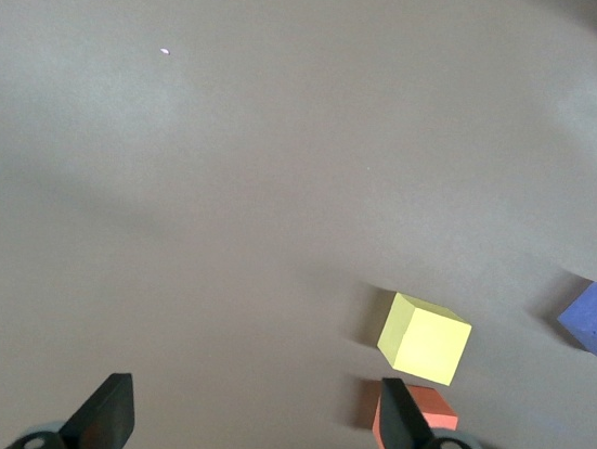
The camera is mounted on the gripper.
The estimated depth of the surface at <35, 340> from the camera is 431mm.
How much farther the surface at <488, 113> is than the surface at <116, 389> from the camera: 312mm.
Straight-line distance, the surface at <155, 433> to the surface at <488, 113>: 495mm.
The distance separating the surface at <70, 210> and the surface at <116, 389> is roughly 346mm.
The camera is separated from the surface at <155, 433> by 449mm.
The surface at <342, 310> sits 452mm from the camera.
